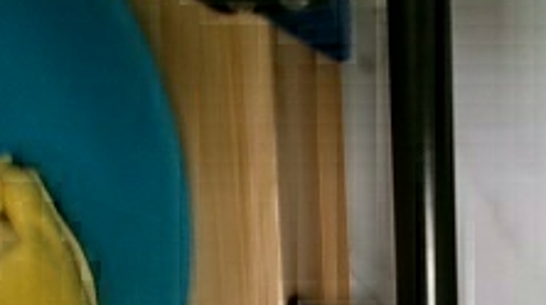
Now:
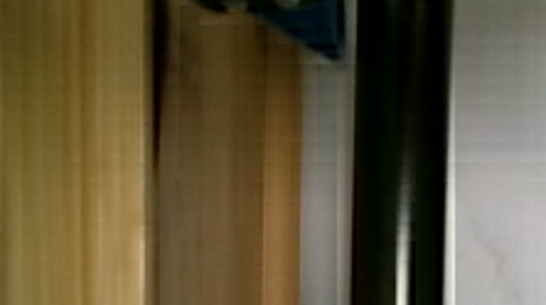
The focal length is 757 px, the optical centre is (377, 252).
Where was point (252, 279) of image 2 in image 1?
[318, 228]
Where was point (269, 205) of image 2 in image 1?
[324, 176]
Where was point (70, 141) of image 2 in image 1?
[231, 136]
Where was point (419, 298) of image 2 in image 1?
[439, 226]
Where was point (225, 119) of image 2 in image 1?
[299, 116]
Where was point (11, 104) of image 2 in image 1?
[194, 117]
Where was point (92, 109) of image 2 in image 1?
[243, 117]
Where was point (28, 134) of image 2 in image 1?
[205, 133]
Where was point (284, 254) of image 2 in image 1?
[336, 212]
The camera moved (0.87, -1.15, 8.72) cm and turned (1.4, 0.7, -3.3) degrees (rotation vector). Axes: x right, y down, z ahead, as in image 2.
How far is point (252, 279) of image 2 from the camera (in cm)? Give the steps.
Same point in image 1: (318, 228)
Lens distortion: small
Without the rotation = (318, 228) rotated by (-1.4, -0.7, 3.3) degrees = (310, 243)
Disparity in x = 310 − 252 = 58 px
Pixels from centre = 310 − 377 = -67 px
Depth = (focal length × move right − pixels from centre × move ahead) / disparity = (757 × 0.87 − (-67) × 8.72) / 58 = (658.59 − (-584.24)) / 58 = 1242.83 / 58 = 21.4 cm
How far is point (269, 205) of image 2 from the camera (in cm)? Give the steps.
Same point in image 1: (324, 176)
Lens distortion: small
Without the rotation = (324, 176) rotated by (-1.4, -0.7, 3.3) degrees = (319, 191)
Disparity in x = 319 − 269 = 50 px
Pixels from centre = 319 − 377 = -58 px
Depth = (focal length × move right − pixels from centre × move ahead) / disparity = (757 × 0.87 − (-58) × 8.72) / 50 = (658.59 − (-505.76)) / 50 = 1164.35 / 50 = 23.3 cm
